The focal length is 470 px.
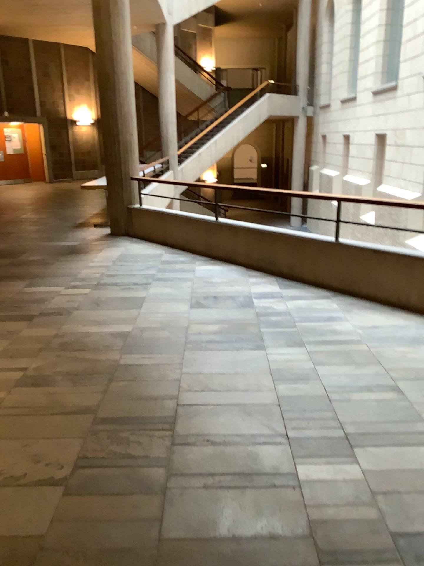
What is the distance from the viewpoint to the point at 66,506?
6.55 feet

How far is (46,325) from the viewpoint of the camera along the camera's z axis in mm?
4020

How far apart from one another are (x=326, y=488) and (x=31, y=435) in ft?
5.00

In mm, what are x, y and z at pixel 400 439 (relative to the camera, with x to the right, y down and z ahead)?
(960, 814, 2406)

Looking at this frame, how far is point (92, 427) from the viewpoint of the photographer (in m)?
2.54

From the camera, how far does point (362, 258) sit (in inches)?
175

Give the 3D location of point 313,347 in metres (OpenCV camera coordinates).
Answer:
(0.75, 0.49, 3.49)

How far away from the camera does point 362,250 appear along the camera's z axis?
14.6 feet

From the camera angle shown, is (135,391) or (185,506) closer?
(185,506)

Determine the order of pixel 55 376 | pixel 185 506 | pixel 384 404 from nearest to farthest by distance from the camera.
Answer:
1. pixel 185 506
2. pixel 384 404
3. pixel 55 376

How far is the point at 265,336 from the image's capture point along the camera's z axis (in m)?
3.70

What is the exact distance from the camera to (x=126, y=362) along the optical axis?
3.29 meters

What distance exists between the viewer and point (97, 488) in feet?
6.87

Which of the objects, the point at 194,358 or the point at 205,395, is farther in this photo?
the point at 194,358

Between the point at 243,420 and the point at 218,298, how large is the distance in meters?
2.05

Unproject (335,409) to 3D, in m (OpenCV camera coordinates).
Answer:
(0.70, 0.73, 2.69)

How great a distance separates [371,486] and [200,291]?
9.50 feet

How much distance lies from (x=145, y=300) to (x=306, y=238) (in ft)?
5.83

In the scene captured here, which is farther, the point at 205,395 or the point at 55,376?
the point at 55,376

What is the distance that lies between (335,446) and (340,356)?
1064 millimetres

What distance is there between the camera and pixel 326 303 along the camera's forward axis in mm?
4398

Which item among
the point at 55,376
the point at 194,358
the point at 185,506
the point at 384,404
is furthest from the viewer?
the point at 194,358

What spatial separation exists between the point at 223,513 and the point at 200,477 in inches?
9.3
